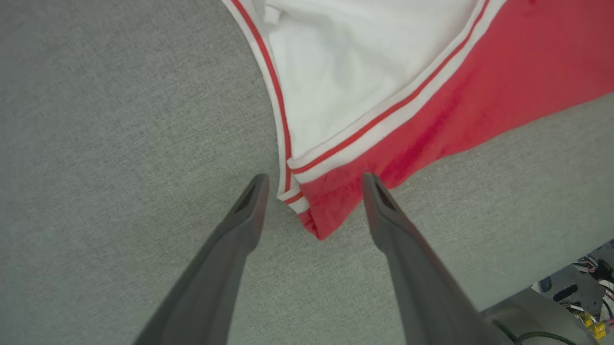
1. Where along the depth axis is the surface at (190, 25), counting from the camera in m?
0.133m
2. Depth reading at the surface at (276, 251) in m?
0.160m
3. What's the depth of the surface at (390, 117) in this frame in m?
0.126m
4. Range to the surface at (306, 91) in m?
0.135m
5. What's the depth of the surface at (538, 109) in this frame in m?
0.144m
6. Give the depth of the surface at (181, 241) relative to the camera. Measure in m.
0.155m
